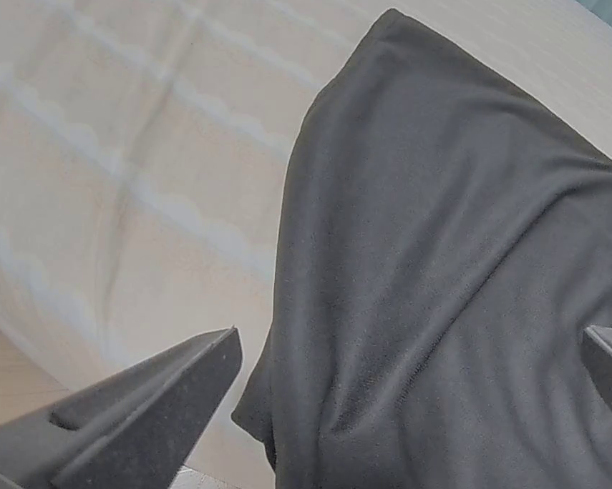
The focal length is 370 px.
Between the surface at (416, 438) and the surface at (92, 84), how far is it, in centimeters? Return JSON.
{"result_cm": 28.9}
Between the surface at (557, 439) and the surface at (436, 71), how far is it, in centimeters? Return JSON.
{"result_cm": 33.2}
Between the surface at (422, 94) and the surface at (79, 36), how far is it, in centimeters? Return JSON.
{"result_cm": 29.1}
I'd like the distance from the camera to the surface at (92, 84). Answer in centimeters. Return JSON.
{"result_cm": 23.2}
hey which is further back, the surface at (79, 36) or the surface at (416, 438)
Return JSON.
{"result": "surface at (79, 36)"}
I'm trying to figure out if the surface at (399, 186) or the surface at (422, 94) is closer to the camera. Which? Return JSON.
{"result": "surface at (399, 186)"}
